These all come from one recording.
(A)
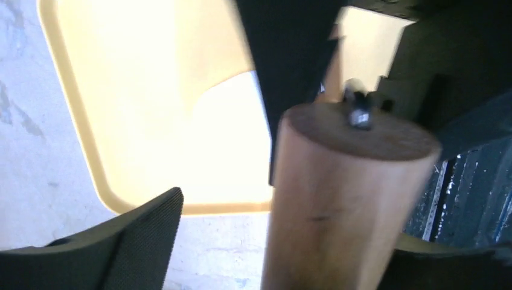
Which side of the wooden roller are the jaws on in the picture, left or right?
Left
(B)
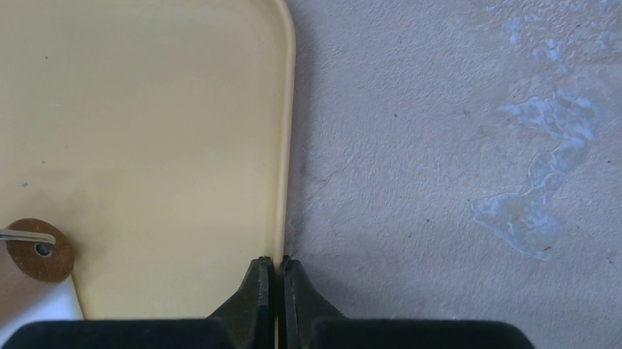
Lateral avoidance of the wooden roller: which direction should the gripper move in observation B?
Right
